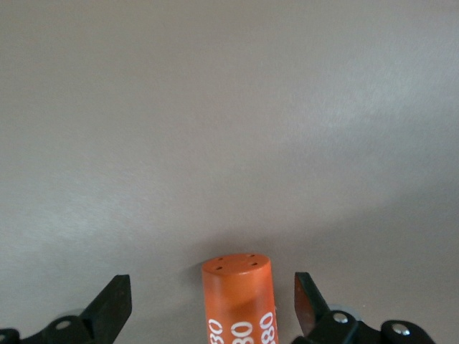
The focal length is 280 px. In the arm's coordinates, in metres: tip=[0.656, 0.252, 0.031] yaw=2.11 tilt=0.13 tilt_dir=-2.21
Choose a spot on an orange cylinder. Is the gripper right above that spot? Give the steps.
Orange cylinder: pixel (238, 302)
Going straight down, the gripper lands at: (214, 279)
Offset right in the picture ≈ 0.014 m
Offset up in the picture ≈ -0.012 m
Picture right, in the arm's axes = (cos(yaw), sin(yaw)) = (cos(2.11), sin(2.11)) = (-0.513, 0.858)
Picture up, in the arm's axes = (-sin(yaw), cos(yaw)) = (-0.858, -0.513)
Move = offset right · picture right + offset up · picture up = 0.014 · (-0.513, 0.858) + (-0.012) · (-0.858, -0.513) = (0.003, 0.018) m
Target = tip + move = (0.656, 0.252) + (0.003, 0.018) = (0.659, 0.270) m
Length of the move = √(0.003² + 0.018²) = 0.018 m
Lined up (within 0.02 m)? 0.018 < 0.02, so yes
